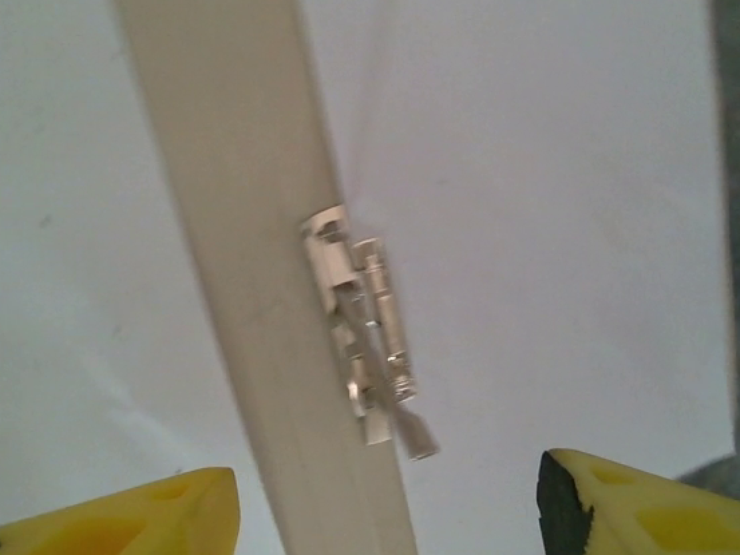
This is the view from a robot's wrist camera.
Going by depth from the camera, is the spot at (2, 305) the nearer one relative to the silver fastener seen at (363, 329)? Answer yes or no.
Yes.
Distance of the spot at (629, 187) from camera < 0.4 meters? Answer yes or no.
Yes.
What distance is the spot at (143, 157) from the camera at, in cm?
17.8 centimeters.
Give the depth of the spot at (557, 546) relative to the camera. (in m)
0.083 meters.
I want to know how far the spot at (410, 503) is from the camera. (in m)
0.234 meters.
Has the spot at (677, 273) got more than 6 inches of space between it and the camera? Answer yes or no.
Yes.
